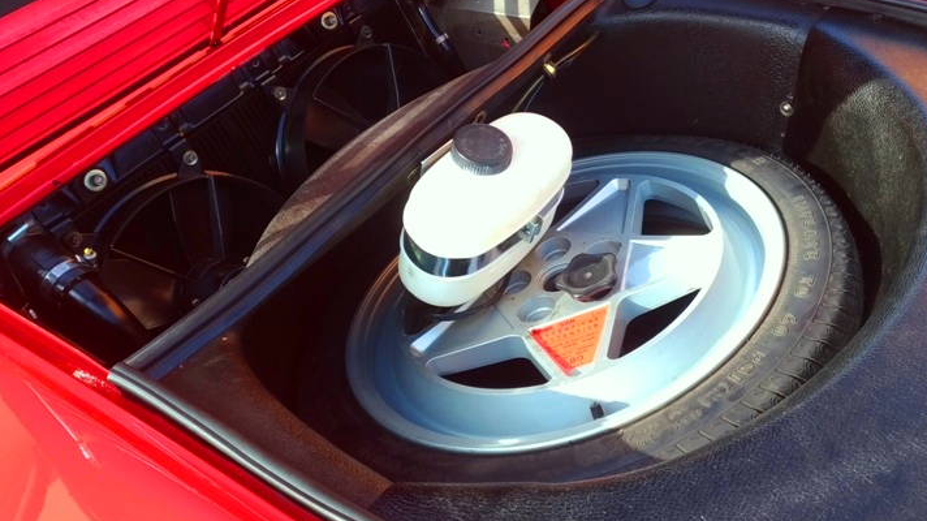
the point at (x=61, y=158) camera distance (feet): 5.4
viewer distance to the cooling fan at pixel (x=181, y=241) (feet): 5.9
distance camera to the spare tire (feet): 5.4
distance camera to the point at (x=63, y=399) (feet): 4.6
